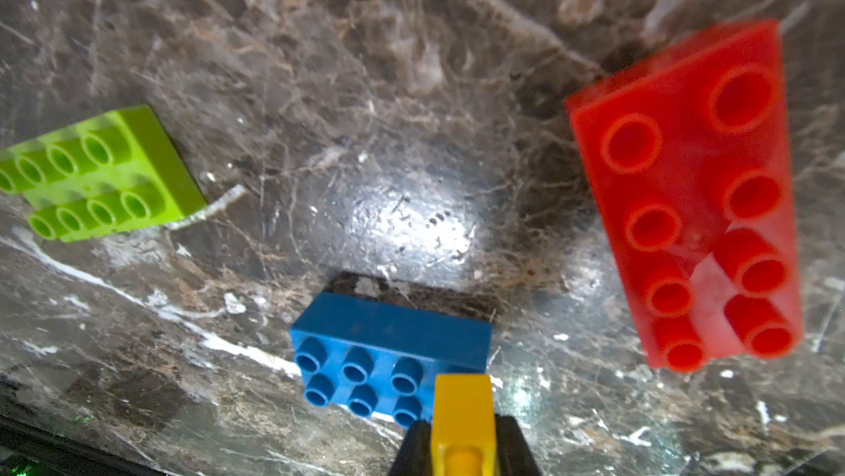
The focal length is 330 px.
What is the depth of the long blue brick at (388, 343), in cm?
10.8
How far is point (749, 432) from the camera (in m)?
0.115
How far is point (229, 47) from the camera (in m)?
0.087
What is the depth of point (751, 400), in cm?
10.8
